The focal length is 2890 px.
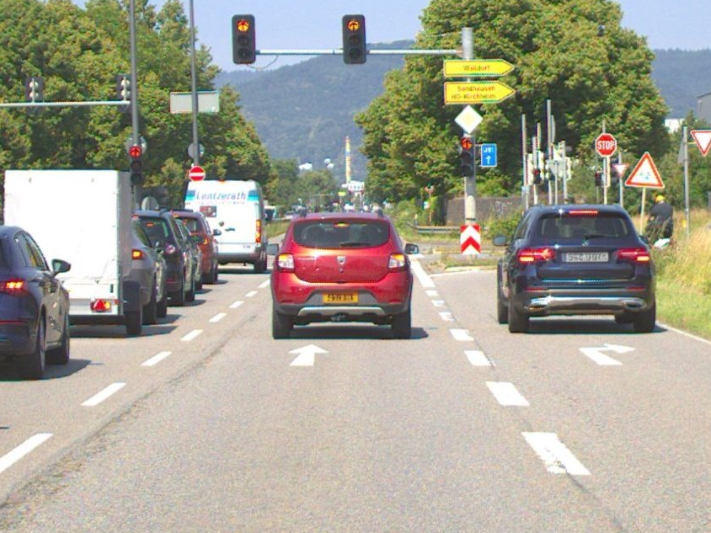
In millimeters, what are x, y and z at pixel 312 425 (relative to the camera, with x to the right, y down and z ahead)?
(-309, 1121, 20445)

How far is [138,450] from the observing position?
61.6 feet

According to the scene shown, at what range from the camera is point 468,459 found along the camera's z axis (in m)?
18.0

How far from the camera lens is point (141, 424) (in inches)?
827

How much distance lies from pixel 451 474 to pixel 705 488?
1.66 m

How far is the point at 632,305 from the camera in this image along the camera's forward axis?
35.5 metres

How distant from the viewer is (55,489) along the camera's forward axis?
52.9 ft

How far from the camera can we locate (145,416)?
21.9 m

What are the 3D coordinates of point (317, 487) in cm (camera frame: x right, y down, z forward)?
(-22, 123, 1615)

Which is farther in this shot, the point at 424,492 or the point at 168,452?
the point at 168,452

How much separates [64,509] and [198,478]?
1.76 meters

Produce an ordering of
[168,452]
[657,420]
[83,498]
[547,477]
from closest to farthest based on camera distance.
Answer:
[83,498] < [547,477] < [168,452] < [657,420]

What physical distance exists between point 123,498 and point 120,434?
4.41m

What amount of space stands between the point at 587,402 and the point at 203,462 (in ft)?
20.2

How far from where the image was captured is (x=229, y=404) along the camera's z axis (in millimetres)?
23284

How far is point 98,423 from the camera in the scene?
21.0m

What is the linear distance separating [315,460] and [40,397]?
6.57 metres

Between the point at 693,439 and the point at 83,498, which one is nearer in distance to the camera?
the point at 83,498

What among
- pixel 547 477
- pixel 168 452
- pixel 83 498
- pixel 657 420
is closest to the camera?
pixel 83 498

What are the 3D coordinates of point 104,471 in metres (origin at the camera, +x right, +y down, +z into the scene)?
(-1.51, 1.22, 17.33)

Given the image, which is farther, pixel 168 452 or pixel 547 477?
pixel 168 452

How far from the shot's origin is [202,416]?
72.0ft

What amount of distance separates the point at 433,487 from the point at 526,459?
69.9 inches
